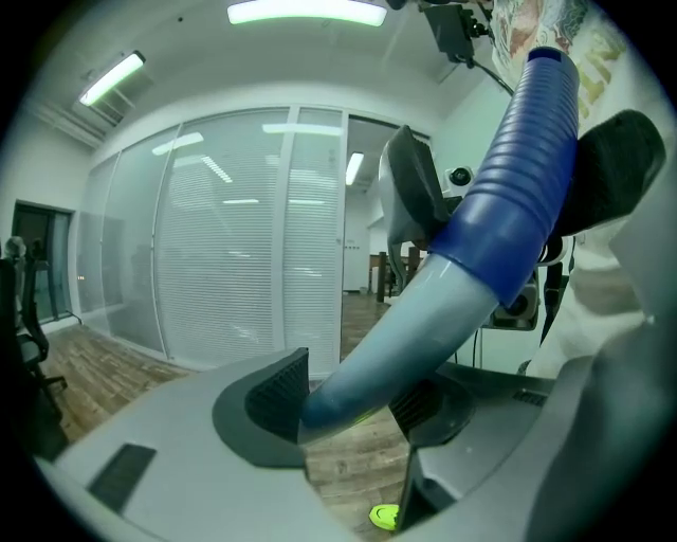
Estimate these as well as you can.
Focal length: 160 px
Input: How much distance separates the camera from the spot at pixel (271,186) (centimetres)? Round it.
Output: approximately 115 centimeters
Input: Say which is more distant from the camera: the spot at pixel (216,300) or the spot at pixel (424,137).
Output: the spot at pixel (424,137)
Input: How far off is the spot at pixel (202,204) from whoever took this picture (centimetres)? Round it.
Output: approximately 105 centimeters
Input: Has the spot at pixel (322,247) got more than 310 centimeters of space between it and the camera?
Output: no
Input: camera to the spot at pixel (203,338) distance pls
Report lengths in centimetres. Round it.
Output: approximately 110 centimeters
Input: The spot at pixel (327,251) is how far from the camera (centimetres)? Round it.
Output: approximately 127 centimeters
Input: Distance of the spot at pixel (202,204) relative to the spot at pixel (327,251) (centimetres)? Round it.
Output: approximately 118 centimeters
